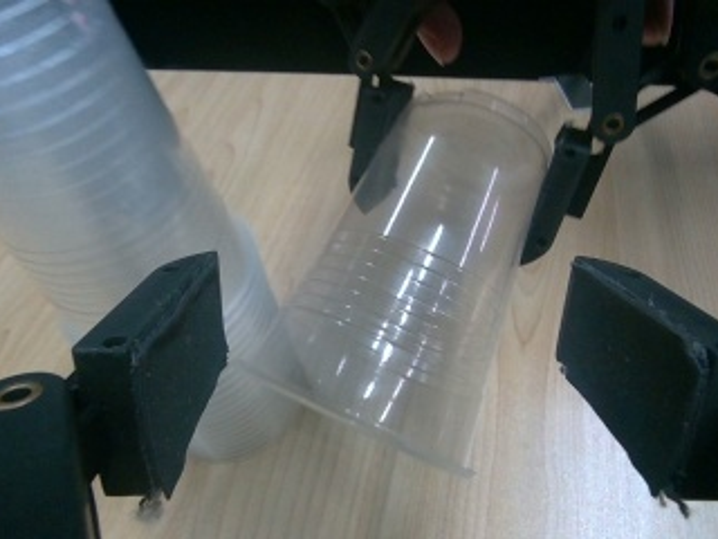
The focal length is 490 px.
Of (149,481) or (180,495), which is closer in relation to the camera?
(149,481)

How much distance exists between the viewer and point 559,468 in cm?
20.2

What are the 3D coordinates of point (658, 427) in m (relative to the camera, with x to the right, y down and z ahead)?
(0.046, 0.024, 0.075)

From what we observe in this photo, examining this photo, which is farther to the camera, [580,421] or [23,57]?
[580,421]

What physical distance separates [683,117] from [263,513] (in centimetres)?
36.1

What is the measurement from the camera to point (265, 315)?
18.3 cm

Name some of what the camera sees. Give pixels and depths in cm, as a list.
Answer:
- cup (411, 304): 11.7 cm

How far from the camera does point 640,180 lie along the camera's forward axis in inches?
11.98

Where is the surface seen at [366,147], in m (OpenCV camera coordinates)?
(0.002, -0.038, 0.152)

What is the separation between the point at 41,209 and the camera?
116 mm

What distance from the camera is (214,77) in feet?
1.467

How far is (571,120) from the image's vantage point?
35.1 centimetres

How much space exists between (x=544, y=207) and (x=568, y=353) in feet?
0.169

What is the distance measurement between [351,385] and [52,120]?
3.44 inches

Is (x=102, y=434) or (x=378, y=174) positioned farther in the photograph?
(x=378, y=174)

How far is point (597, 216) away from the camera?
289 mm

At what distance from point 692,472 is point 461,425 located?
5.1cm

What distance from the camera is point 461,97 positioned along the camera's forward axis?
5.48 inches
